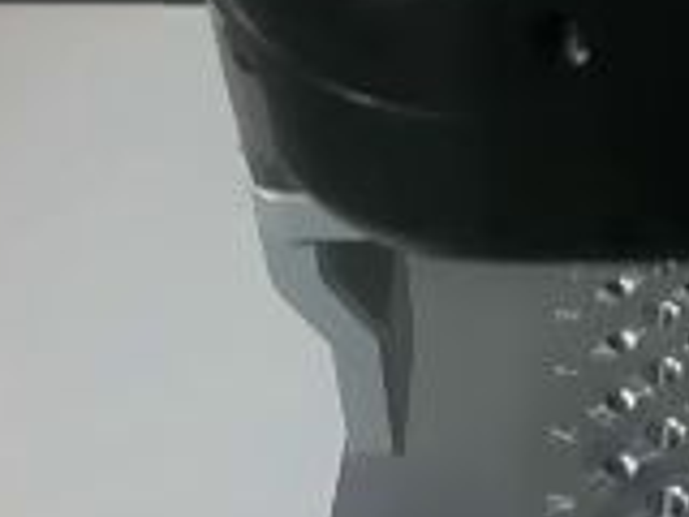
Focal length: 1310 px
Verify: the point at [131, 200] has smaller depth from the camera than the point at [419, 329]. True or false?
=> False
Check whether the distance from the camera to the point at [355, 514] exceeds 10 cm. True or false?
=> True
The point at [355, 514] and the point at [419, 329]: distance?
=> roughly 5.9 cm
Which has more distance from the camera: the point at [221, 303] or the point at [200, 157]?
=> The point at [200, 157], by depth.
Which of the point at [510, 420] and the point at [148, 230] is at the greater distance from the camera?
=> The more distant is the point at [148, 230].
